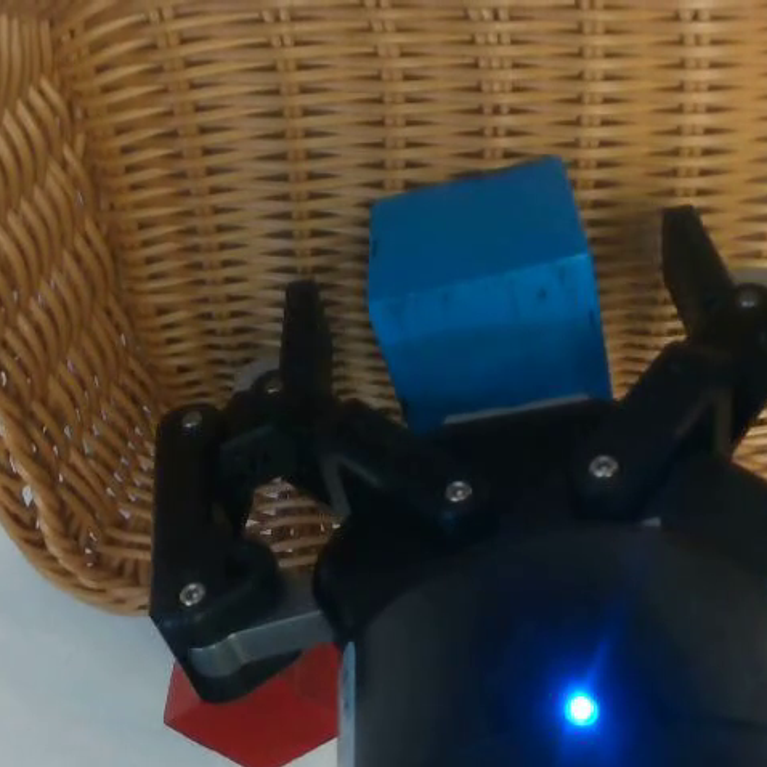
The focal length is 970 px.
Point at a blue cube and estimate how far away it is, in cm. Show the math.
Location: (485, 297)
Endpoints: (369, 314), (595, 275)
Apparent size = √((595 - 369)² + (314 - 275)²) = 229 px
Physical size ≈ 5.0 cm
Depth = focal length × physical size / apparent size = 970 × 5.0 / 229 = 21.2 cm
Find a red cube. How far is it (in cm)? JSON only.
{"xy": [249, 713], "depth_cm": 34.1}
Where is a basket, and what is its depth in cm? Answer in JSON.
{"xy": [48, 255], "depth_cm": 24.3}
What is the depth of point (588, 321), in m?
0.217
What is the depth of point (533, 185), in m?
0.234
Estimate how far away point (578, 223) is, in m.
0.217
